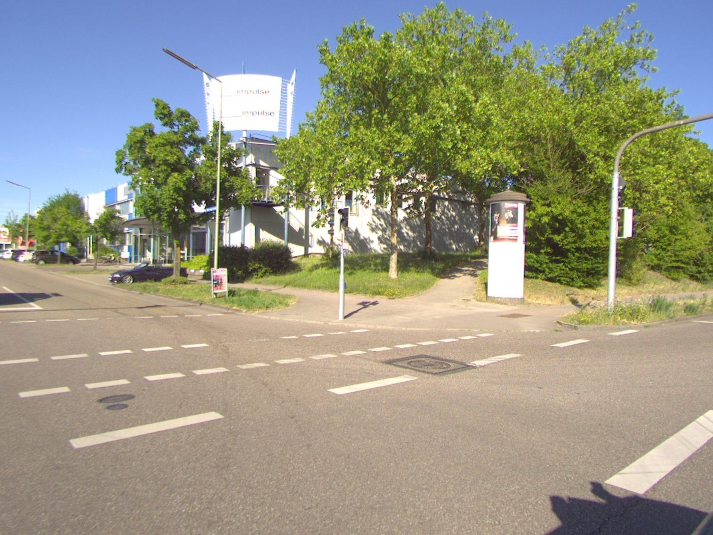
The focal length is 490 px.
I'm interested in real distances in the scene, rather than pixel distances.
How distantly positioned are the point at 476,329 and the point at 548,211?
39.8 feet

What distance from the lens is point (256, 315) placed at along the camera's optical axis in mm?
14672

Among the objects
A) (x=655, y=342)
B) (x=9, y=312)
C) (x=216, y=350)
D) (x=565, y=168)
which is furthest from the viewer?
(x=565, y=168)

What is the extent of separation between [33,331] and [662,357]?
39.9 ft

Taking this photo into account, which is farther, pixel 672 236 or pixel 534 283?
pixel 672 236

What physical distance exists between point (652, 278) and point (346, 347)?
26.0 meters

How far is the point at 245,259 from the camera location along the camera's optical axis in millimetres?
30178

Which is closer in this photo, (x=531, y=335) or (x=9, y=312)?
(x=531, y=335)

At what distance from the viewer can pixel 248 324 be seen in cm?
1206

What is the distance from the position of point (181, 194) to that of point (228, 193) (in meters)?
5.87

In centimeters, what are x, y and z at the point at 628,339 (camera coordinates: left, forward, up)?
(-598, 1098, -152)

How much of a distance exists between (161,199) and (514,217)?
52.7ft

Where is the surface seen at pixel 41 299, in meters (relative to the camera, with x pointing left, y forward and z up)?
(11.16, 16.86, -1.11)

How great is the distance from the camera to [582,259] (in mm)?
23897

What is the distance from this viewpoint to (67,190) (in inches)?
3043

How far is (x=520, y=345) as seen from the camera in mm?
9948

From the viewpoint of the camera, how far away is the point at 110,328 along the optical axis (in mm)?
10644

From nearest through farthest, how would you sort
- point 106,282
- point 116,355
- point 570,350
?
point 116,355 < point 570,350 < point 106,282

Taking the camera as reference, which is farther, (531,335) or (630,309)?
(630,309)

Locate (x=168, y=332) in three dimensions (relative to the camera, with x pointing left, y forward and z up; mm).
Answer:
(4129, 10525, -1368)

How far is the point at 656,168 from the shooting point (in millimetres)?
23856

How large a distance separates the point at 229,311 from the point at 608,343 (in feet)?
35.4

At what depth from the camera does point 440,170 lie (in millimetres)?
24179
